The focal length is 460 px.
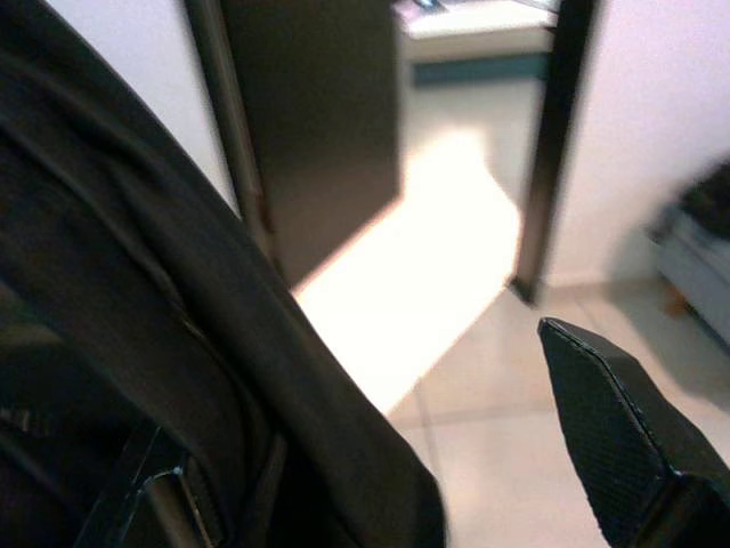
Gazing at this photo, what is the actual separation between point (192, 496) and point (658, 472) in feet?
0.229

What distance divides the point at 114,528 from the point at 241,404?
1.31 inches

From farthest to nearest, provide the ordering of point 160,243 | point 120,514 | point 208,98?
1. point 208,98
2. point 160,243
3. point 120,514

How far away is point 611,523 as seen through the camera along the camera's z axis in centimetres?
7.7

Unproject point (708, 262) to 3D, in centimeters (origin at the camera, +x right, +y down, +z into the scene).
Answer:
(71.2, -1.2, 94.9)

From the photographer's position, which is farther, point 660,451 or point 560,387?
point 560,387

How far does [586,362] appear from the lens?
0.088 m

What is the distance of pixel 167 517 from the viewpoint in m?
0.068

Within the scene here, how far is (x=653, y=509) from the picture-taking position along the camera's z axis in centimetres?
6.9

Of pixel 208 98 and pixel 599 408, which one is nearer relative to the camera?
pixel 599 408

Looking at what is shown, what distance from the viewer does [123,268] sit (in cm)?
8.5

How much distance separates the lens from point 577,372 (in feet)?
0.299

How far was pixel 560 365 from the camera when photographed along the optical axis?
9.8 centimetres

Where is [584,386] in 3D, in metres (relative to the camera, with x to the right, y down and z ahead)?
(0.042, 0.023, 0.089)

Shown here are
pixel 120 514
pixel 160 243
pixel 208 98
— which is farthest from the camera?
pixel 208 98

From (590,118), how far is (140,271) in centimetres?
103.2

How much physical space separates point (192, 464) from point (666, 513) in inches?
2.80

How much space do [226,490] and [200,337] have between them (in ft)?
0.091

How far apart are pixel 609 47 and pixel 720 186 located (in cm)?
36.4

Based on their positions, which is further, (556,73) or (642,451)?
(556,73)

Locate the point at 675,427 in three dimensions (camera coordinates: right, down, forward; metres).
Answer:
(0.049, 0.025, 0.072)

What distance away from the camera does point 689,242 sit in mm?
985

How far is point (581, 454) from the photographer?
8.7 cm
